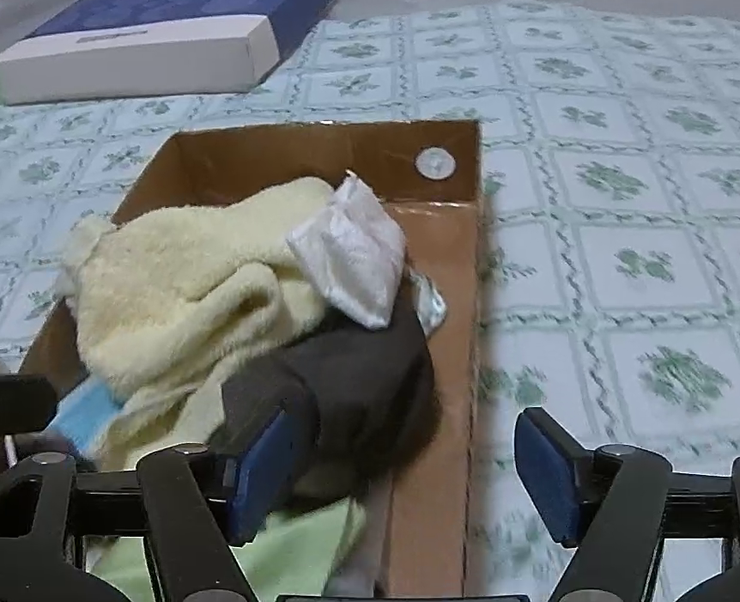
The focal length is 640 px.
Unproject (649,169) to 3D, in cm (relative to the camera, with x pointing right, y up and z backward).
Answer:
(21.3, 9.9, -45.1)

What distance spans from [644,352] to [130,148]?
18.13 inches

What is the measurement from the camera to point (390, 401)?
272 millimetres

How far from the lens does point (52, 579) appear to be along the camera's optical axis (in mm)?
64

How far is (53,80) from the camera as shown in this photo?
2.078 feet

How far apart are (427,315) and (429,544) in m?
0.134

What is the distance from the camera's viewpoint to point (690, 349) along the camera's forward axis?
0.333m

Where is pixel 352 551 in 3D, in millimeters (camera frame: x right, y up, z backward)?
(-8, -105, -254)

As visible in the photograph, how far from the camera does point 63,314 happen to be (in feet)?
1.023

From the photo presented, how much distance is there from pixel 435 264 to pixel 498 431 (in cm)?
12.5

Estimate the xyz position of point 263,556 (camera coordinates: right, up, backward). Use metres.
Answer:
(-0.041, -0.098, -0.229)

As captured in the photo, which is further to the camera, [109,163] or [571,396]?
[109,163]

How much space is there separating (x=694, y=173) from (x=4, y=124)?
2.334 feet

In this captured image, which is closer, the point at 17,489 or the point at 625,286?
the point at 17,489

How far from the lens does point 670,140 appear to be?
1.551 ft

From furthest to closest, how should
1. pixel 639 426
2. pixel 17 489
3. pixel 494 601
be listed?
pixel 639 426
pixel 17 489
pixel 494 601

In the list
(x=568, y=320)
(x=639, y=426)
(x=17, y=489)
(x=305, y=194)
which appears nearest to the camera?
(x=17, y=489)

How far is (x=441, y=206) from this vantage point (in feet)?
1.427

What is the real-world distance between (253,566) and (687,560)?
0.184 m

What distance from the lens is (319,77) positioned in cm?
59.9

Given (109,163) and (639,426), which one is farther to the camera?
(109,163)

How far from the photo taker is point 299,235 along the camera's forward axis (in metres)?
0.294

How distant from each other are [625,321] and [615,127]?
0.216 m
